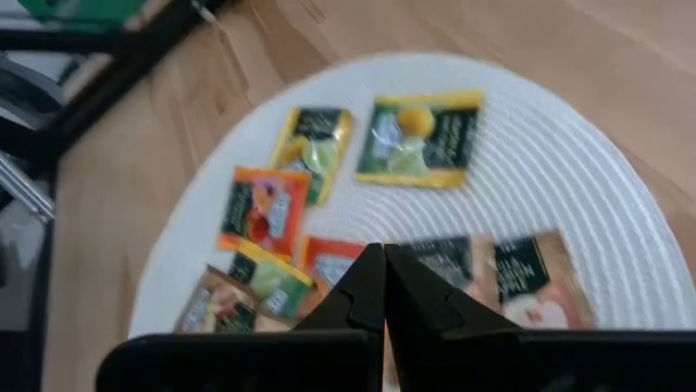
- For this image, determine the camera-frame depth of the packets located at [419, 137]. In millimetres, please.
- 232 mm
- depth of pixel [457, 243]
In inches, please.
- 7.6 in
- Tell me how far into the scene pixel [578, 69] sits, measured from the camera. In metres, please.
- 0.203 m
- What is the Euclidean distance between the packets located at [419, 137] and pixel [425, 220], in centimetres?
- 5.8 cm
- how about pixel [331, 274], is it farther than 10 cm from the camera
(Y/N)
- Y
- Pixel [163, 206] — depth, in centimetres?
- 34.2 cm
